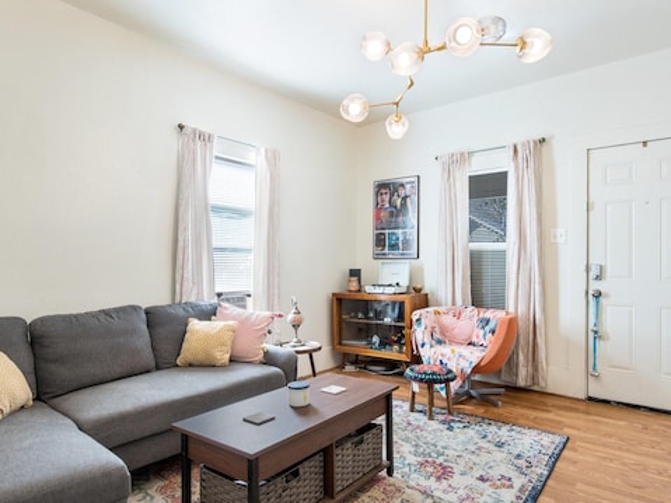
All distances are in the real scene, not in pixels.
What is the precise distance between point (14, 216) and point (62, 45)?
1.14 metres

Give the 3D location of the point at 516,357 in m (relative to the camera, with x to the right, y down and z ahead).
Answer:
(1.68, 0.99, 4.05)

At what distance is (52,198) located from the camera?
2759 millimetres

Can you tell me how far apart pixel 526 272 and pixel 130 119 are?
3.49 meters

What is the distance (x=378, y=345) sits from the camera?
4671mm

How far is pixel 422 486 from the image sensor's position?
230 cm

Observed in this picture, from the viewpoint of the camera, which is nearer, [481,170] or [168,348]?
[168,348]

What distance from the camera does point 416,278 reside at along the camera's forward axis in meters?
4.77

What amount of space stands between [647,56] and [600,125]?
0.59 m

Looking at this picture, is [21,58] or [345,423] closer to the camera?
[345,423]

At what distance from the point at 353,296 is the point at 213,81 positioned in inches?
98.8

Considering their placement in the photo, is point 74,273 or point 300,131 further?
point 300,131

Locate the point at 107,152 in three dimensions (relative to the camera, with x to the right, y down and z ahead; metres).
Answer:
(-1.59, -0.69, 3.03)

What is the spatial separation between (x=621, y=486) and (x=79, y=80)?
4.03 meters

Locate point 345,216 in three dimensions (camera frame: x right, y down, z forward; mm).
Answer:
(116, -410, 5094)

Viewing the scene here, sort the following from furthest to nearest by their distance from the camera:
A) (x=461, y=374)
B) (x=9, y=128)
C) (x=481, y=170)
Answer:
(x=481, y=170) → (x=461, y=374) → (x=9, y=128)

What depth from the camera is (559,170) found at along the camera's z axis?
3901mm

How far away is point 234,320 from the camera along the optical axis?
3253mm

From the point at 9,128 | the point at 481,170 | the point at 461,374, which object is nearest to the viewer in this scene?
the point at 9,128

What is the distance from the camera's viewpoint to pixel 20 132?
2.63 metres

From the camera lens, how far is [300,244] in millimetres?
4516

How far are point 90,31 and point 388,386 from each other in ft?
9.90

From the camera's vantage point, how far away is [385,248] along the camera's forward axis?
5.01 metres
